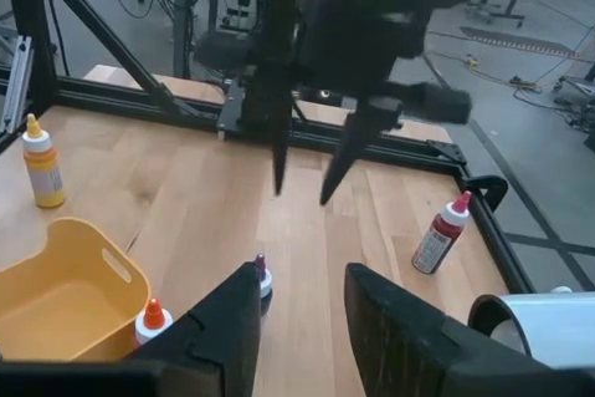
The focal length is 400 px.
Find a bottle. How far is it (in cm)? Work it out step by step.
Pixel: (451, 218)
Edges: (421, 271), (467, 192)
Size in the image = √((467 - 421)² + (271 - 192)²) = 91 px
Real size ≈ 11.6 cm
Distance = focal length · real size / size in the image = 400 · 11.6 / 91 = 51.0 cm
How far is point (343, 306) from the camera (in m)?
0.458
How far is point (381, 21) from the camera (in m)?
0.225
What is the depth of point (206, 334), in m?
0.068
